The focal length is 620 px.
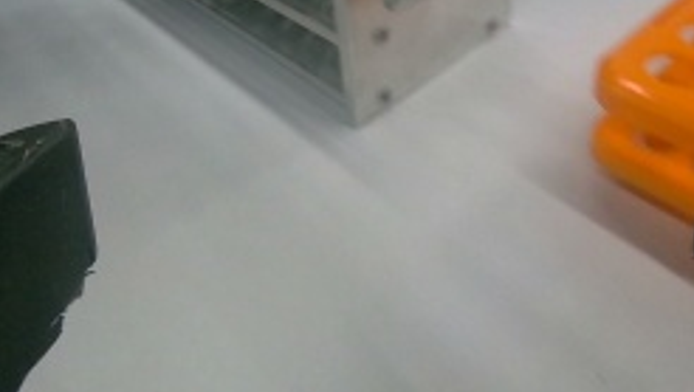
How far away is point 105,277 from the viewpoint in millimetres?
219

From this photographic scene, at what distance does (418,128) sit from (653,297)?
4.19 inches

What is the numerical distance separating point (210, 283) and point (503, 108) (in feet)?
0.450

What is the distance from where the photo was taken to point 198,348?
19.7cm

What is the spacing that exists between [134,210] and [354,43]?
0.106 metres

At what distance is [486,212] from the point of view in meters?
0.219

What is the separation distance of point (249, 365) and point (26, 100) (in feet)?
0.622

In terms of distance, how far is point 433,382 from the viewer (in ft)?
0.595

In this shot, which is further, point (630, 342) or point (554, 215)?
point (554, 215)

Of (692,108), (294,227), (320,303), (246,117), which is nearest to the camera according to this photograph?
(692,108)

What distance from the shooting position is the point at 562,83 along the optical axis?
26.2cm

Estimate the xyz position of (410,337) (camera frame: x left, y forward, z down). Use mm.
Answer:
(-19, 191, 43)

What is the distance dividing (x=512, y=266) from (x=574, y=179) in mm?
47

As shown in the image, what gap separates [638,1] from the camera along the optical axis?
0.969 feet

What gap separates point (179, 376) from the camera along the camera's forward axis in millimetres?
191

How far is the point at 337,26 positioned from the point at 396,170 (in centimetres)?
5.9

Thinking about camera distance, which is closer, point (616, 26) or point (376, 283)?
point (376, 283)

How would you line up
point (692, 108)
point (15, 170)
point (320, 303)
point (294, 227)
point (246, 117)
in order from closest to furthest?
point (15, 170) < point (692, 108) < point (320, 303) < point (294, 227) < point (246, 117)

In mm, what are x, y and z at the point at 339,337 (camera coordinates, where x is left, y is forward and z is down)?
(2, 194, 43)

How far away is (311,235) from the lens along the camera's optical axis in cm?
22.2

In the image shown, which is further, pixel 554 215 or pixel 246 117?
pixel 246 117

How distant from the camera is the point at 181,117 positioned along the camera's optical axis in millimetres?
273

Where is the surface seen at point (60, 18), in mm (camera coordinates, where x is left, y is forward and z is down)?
(164, 342, -102)
